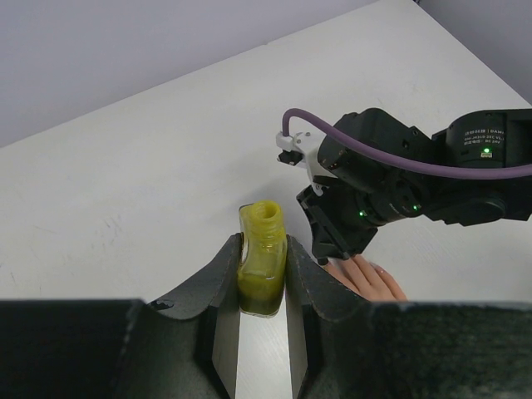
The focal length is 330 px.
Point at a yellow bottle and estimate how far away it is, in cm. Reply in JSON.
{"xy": [261, 269], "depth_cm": 11.5}
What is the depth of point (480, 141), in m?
0.24
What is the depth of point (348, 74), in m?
0.68
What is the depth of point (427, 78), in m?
0.68
